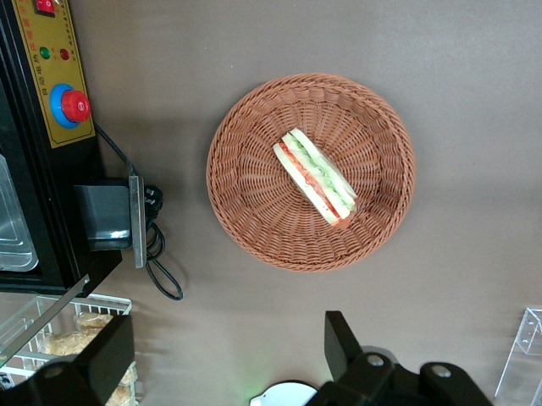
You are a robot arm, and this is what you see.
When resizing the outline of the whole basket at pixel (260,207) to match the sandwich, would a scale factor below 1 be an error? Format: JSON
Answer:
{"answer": "no"}
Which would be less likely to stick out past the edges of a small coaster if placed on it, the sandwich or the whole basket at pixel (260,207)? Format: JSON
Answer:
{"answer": "the sandwich"}
